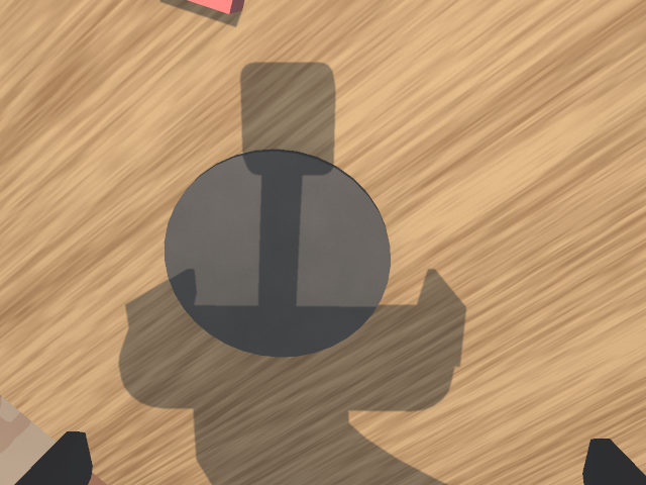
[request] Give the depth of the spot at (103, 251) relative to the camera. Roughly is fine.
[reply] Approximately 26 centimetres.
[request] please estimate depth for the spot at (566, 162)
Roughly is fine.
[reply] Approximately 24 centimetres.
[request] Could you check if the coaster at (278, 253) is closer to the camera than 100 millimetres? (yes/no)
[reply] No.
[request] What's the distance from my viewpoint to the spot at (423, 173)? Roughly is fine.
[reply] Approximately 25 centimetres.
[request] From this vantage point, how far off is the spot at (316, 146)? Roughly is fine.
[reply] Approximately 24 centimetres.
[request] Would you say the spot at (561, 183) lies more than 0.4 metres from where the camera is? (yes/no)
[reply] No.
